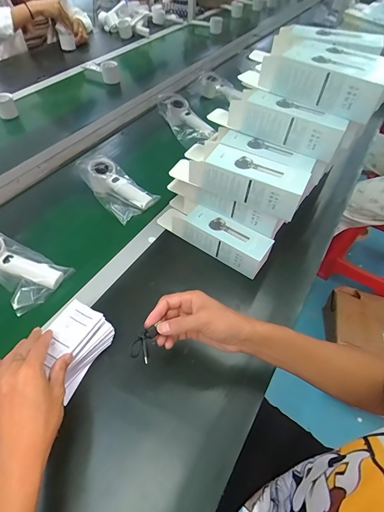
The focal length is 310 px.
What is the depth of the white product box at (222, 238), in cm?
59.2
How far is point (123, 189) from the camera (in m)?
0.66
